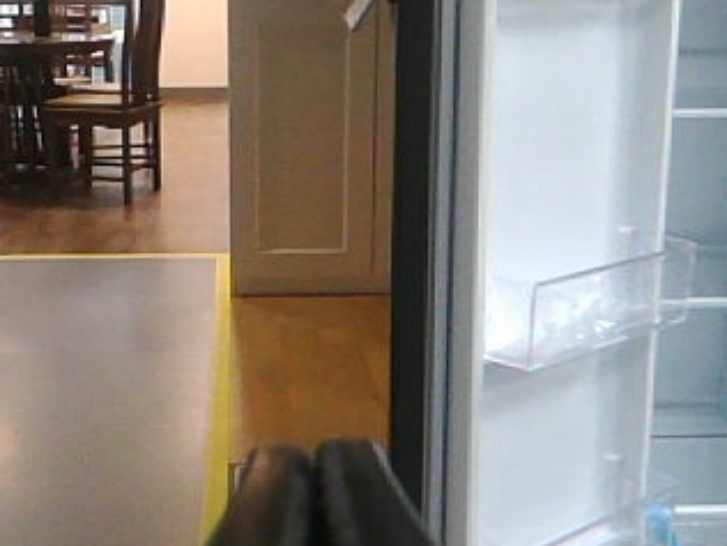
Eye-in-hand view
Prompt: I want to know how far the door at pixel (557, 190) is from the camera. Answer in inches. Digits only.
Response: 44.8

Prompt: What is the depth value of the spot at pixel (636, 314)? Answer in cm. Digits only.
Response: 116.0

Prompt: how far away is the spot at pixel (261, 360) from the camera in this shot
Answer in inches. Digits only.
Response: 122.5

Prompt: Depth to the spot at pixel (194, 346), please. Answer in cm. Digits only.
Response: 321.5

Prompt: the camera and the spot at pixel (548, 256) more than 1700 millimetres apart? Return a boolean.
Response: False

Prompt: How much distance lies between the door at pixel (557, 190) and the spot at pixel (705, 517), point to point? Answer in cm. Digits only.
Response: 58.1

